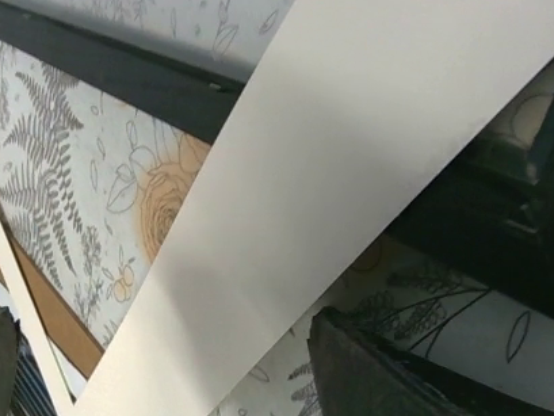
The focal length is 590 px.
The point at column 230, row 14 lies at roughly 171 mm from the camera.
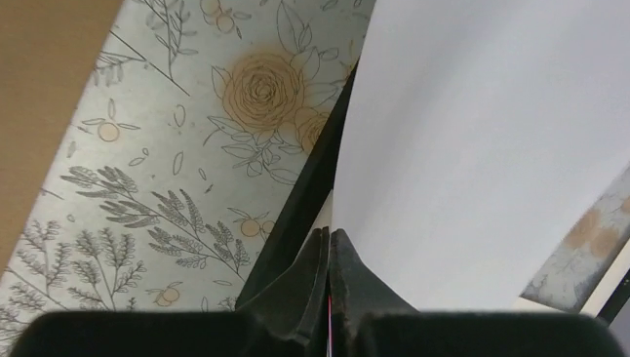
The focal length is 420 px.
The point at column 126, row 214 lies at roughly 221 mm from the camera.
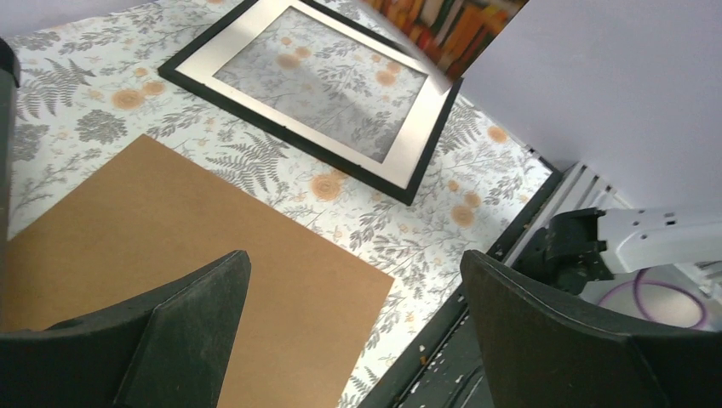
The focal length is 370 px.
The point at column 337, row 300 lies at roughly 462 mm from the camera.
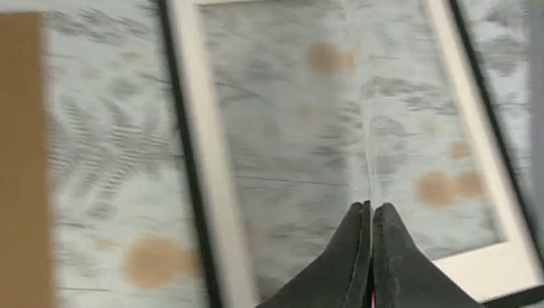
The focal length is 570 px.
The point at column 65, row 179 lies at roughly 533 mm from the camera.
